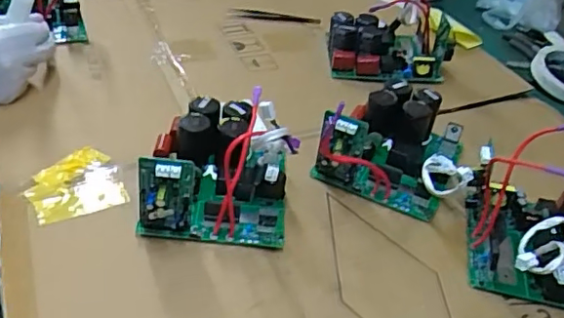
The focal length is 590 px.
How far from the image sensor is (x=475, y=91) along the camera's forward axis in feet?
2.39

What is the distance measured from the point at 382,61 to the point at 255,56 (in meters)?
0.16

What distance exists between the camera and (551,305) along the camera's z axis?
472 mm

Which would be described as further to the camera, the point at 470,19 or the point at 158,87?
the point at 470,19

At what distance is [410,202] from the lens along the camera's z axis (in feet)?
1.79

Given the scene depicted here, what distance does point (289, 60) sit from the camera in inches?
29.33

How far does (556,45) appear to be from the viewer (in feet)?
2.66

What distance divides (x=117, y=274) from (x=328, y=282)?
16.5 centimetres

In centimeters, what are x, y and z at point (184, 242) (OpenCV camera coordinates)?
(-7.9, 6.8, 47.9)

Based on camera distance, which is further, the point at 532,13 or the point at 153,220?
the point at 532,13

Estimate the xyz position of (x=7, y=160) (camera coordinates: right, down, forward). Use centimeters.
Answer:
(-25.2, 0.1, 53.9)

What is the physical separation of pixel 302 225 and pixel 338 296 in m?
0.08

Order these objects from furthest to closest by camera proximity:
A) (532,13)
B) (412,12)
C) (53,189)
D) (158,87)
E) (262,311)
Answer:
(532,13) → (412,12) → (158,87) → (53,189) → (262,311)

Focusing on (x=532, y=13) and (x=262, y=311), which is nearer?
(x=262, y=311)

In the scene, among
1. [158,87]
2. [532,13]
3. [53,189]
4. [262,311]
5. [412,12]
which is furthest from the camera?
[532,13]

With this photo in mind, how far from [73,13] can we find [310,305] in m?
0.48

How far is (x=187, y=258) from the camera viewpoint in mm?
469

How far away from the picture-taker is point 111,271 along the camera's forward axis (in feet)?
1.51

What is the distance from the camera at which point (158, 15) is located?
0.84 meters

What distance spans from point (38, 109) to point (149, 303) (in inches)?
10.91

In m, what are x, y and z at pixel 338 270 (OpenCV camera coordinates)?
(0.046, 0.091, 0.476)

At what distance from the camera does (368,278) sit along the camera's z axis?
0.47 meters

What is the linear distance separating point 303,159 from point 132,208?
17.7cm
